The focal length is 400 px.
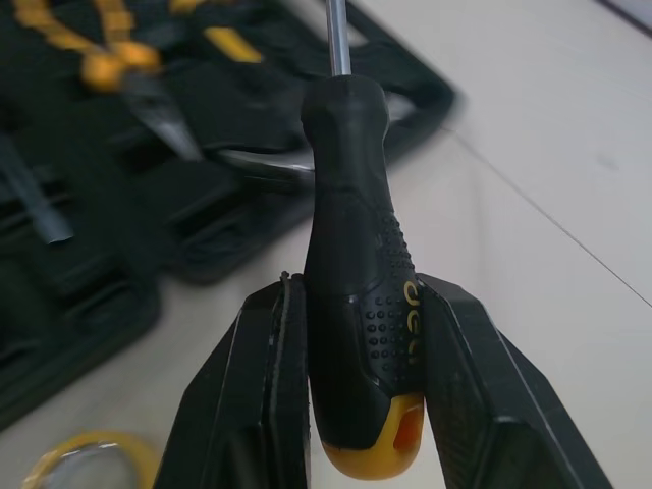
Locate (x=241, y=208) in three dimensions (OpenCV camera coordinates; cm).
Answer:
(-4.1, -1.8, 20.2)

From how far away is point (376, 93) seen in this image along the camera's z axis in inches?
4.02

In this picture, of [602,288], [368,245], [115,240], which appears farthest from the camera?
[602,288]

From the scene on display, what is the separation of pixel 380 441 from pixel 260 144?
17.4 cm

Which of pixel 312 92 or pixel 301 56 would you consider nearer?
pixel 312 92

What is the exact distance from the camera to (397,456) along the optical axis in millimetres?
77

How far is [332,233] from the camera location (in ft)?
0.288

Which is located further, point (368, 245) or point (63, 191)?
point (63, 191)

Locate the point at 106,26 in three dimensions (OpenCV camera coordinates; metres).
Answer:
(-0.129, -0.129, 0.237)

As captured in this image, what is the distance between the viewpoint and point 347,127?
96 millimetres

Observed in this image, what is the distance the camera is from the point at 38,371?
16.2 centimetres

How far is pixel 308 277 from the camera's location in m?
0.088

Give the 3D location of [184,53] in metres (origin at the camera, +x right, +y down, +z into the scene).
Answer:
(-0.083, -0.114, 0.239)

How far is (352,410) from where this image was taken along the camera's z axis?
7.7 centimetres

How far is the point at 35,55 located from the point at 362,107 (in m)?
0.225

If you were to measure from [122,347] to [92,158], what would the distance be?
9.6cm

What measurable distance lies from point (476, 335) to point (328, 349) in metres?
0.029

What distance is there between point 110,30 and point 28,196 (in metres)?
0.115

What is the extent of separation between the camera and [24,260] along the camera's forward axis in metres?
0.179

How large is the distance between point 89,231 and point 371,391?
166 millimetres

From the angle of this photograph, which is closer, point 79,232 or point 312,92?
point 312,92

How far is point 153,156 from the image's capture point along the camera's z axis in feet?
0.675

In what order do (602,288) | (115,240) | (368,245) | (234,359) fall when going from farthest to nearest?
(602,288) → (115,240) → (368,245) → (234,359)
